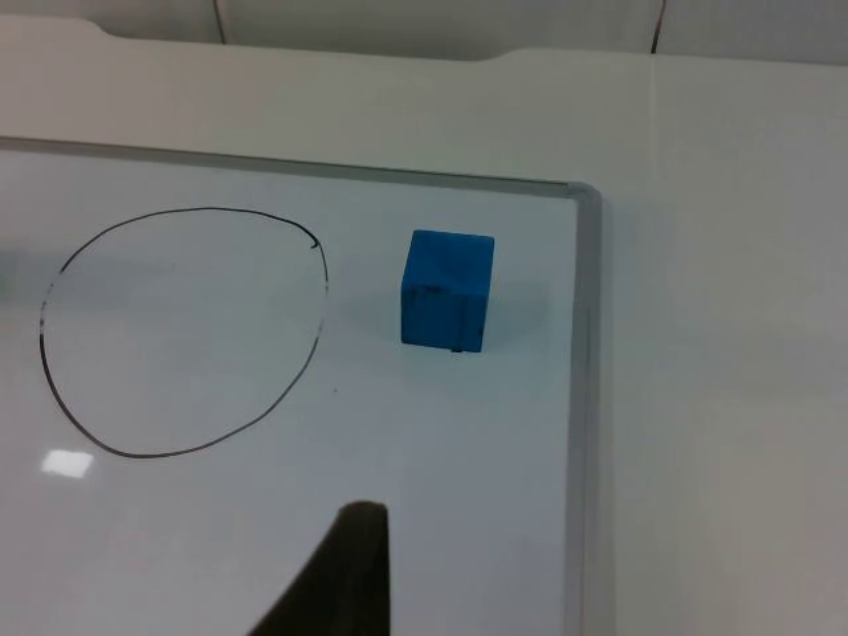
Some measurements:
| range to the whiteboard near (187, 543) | 16.1 inches |
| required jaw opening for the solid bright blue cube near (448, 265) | 1.9 inches |
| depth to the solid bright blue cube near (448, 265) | 18.3 inches |
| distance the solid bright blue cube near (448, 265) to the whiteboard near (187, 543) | 8.1 inches |
